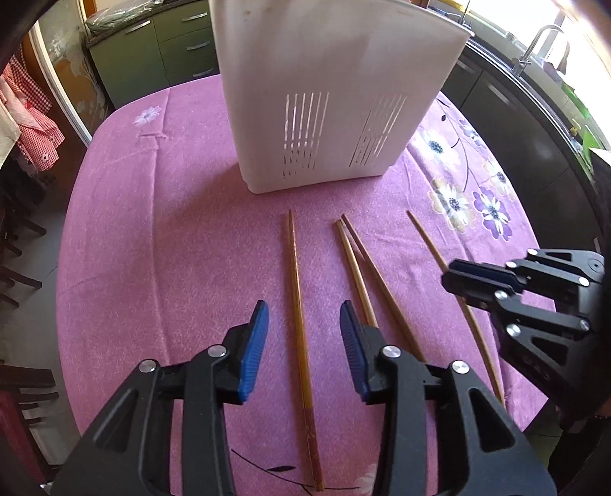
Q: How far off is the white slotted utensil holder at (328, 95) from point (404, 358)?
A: about 0.129 meters
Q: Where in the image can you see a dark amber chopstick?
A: (298, 305)
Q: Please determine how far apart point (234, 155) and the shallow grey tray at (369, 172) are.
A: I don't see the shallow grey tray anywhere in the frame.
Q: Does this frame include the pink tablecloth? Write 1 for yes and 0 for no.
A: 1
